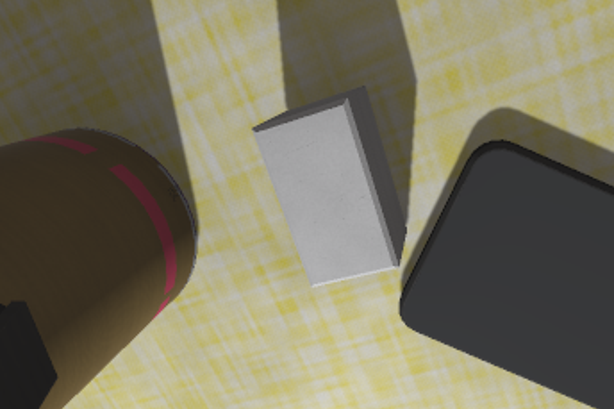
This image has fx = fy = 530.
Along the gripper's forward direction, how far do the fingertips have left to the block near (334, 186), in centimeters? 7.5 centimeters
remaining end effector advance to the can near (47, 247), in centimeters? 5.0 centimeters
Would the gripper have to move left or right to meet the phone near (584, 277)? right
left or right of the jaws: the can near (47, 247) left
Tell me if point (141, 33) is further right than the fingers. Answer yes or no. no
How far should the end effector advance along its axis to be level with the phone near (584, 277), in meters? 0.082 meters
